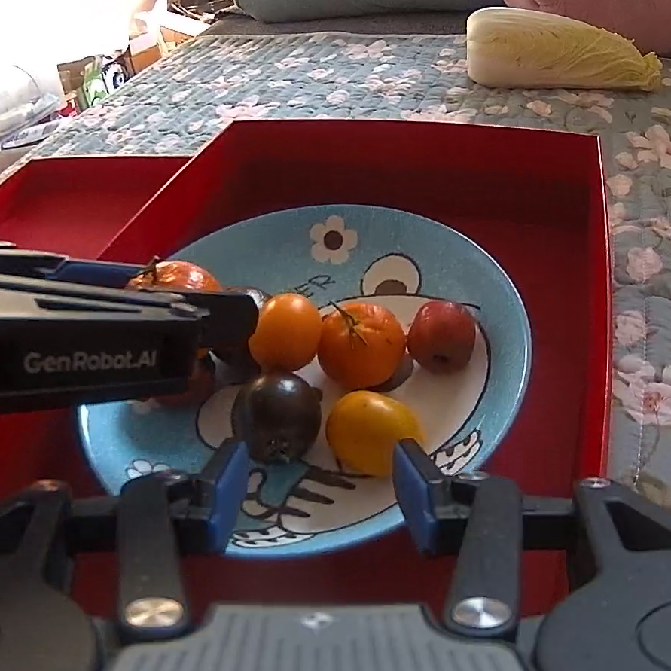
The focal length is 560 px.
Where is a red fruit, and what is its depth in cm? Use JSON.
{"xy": [442, 337], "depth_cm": 23.4}
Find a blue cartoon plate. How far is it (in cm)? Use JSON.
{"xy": [391, 258], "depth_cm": 29.8}
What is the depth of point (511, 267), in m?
0.29
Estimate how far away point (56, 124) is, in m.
1.19
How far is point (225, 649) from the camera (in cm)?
5.1
